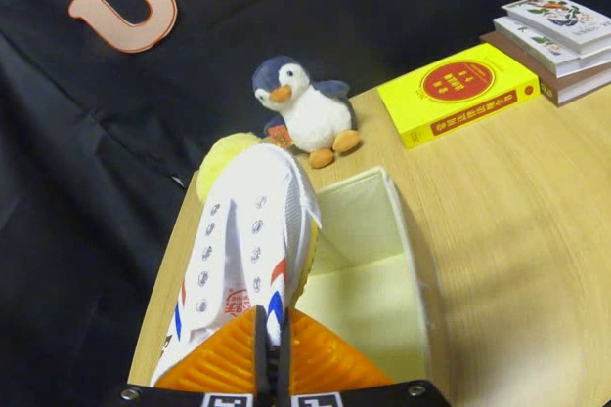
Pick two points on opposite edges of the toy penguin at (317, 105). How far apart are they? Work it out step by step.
Physical size ≈ 15.2 cm
Edge pixels: (270, 121), (347, 96)
Apparent size = √((347 − 270)² + (121 − 96)²) = 81 px
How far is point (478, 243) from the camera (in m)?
0.310
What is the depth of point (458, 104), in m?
0.433
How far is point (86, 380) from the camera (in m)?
0.596
